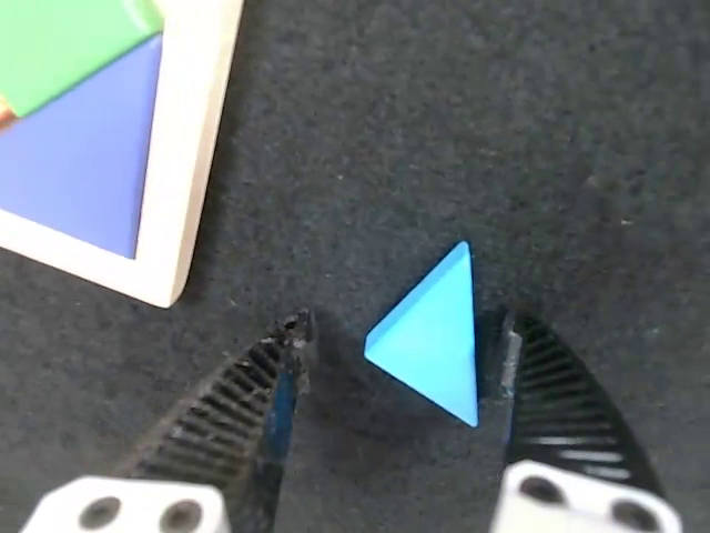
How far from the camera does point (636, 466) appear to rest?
79 mm

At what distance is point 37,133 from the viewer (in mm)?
99

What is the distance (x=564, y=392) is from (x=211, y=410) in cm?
6.6

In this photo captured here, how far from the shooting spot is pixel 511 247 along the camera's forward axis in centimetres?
9.9

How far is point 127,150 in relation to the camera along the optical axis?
0.098 metres

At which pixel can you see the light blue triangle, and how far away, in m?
(432, 337), 0.108 m

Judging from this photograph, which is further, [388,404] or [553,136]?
[388,404]

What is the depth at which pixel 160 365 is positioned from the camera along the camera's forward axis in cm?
13.1

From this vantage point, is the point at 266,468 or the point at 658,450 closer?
the point at 266,468

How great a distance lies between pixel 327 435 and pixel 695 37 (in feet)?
0.383

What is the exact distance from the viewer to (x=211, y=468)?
0.271 ft

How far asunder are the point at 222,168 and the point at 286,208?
1.5 centimetres

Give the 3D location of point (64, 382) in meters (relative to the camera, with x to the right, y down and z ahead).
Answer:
(-0.084, 0.032, 0.139)

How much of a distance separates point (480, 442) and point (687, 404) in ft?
0.154

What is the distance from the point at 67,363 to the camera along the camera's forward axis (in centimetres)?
13.5

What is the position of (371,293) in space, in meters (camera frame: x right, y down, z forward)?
(0.001, 0.006, 0.111)

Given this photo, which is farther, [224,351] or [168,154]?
[224,351]

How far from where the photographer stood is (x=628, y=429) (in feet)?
0.280
